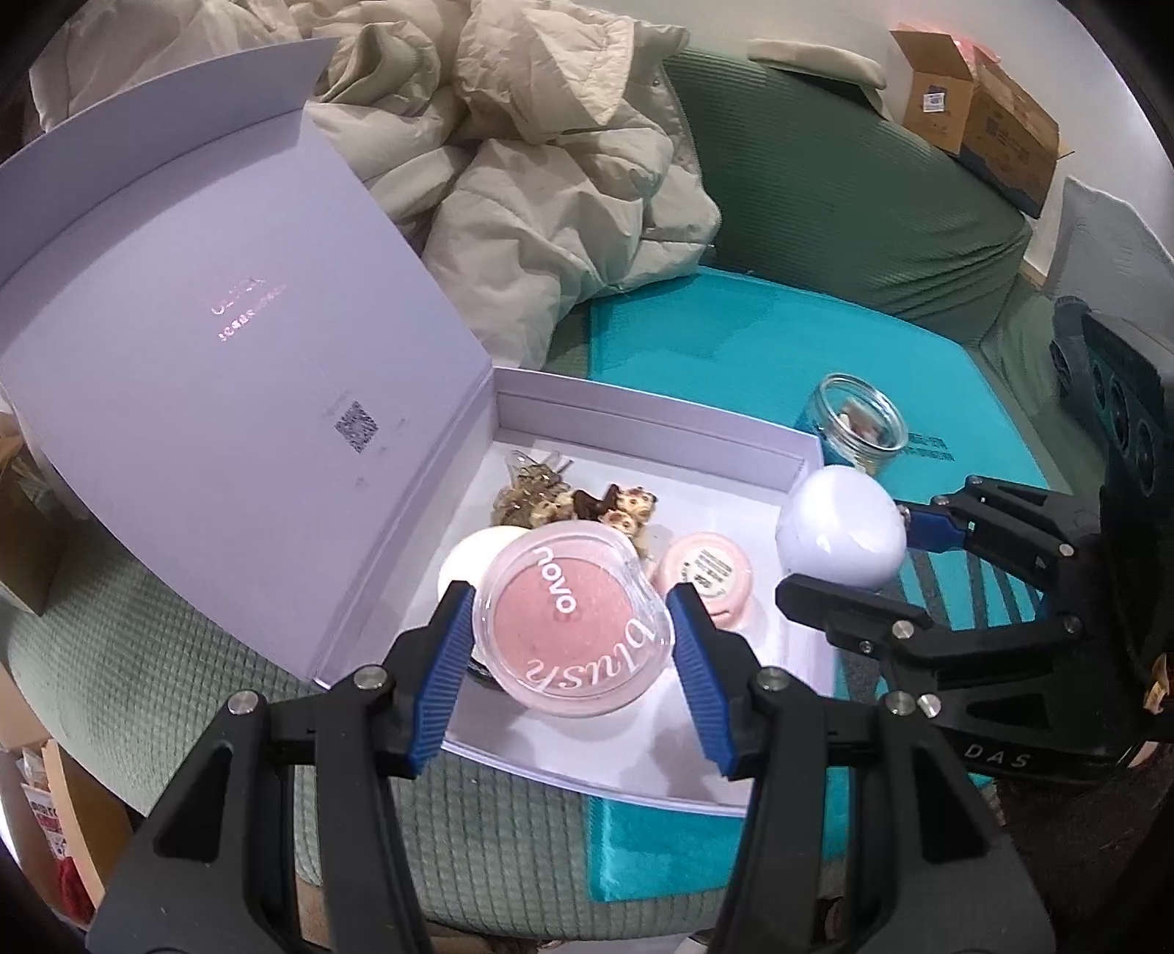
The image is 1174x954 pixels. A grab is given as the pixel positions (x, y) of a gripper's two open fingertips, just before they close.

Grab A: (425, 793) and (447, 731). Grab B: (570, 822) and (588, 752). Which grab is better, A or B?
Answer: B

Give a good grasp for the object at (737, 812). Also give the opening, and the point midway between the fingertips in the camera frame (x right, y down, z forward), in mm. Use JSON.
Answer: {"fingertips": [[583, 816], [598, 765]], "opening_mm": 26, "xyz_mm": [8, 139, 160]}

